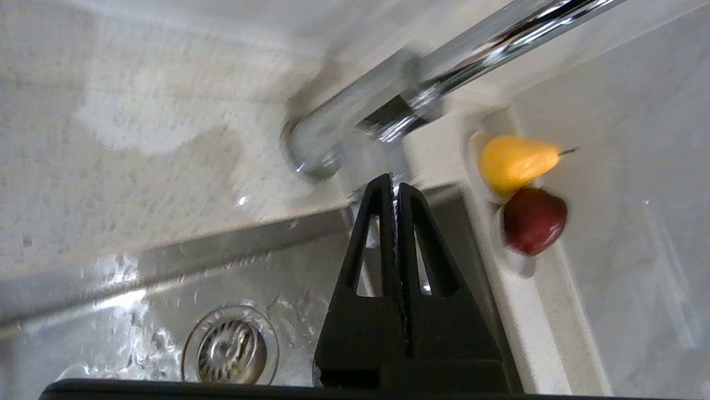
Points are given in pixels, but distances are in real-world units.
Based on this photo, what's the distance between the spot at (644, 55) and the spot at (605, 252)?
0.259 meters.

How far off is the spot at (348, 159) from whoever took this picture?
0.248 meters.

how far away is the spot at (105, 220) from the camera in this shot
0.177 meters.

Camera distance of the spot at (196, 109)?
0.229 meters.

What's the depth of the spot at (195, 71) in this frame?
0.211 meters.

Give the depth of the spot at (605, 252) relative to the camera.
0.501 meters.

